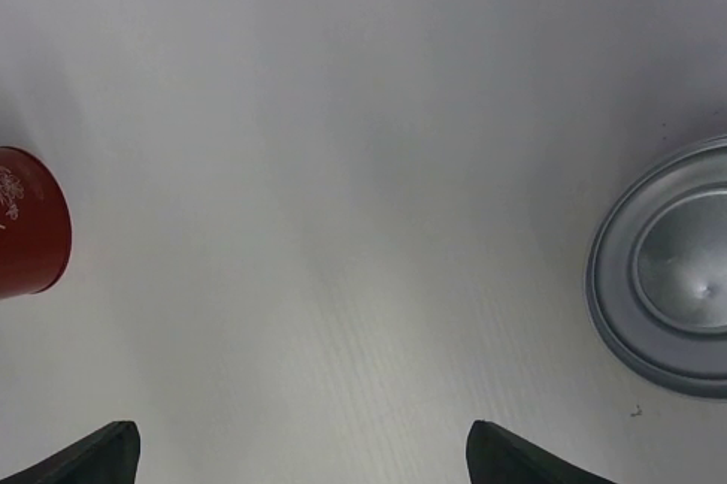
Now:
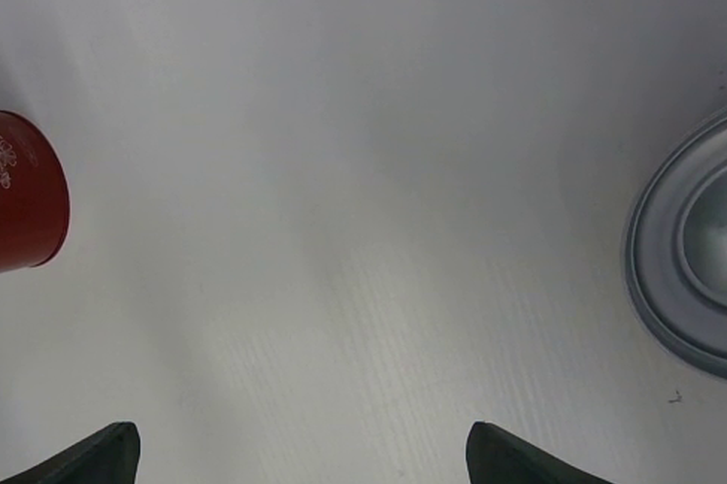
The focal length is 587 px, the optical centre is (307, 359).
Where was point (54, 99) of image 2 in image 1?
[60, 136]
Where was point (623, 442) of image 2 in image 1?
[591, 454]
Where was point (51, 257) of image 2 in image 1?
[52, 285]
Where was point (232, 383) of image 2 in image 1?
[226, 403]
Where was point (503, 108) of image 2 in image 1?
[477, 151]
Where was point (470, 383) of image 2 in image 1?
[451, 400]
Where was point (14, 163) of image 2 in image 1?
[21, 196]
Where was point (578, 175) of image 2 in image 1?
[544, 211]
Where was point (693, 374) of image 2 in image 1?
[651, 389]
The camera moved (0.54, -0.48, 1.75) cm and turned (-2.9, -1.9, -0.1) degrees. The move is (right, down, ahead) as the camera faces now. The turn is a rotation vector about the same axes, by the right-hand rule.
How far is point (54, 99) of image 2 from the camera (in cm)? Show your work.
Match in image 1: (60, 136)
Lens distortion: small
With the camera's turn undone = (60, 136) rotated by (2.9, 1.9, 0.1) degrees = (78, 104)
Shift in x = 78 - 54 = 24 px
Pixels from centre = 78 - 307 = -229 px
Depth = (focal length * move right - pixels from centre * move ahead) / shift = (587 * 0.54 - (-229) * 1.75) / 24 = (316.98 - (-400.75)) / 24 = 717.73 / 24 = 29.9 cm
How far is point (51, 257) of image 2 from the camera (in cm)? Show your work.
Match in image 1: (52, 285)
Lens distortion: small
With the camera's turn undone = (52, 285) rotated by (2.9, 1.9, 0.1) degrees = (73, 255)
Shift in x = 73 - 51 = 22 px
Pixels from centre = 73 - 307 = -234 px
Depth = (focal length * move right - pixels from centre * move ahead) / shift = (587 * 0.54 - (-234) * 1.75) / 22 = (316.98 - (-409.5)) / 22 = 726.48 / 22 = 33.0 cm
